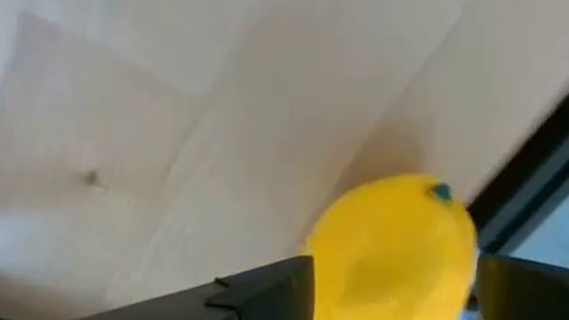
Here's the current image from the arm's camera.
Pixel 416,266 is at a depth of 0.105 m.
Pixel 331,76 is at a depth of 0.129 m.
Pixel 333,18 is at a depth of 0.122 m.
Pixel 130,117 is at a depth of 0.131 m.
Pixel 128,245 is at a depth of 0.152 m.
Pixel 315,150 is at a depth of 0.141 m.
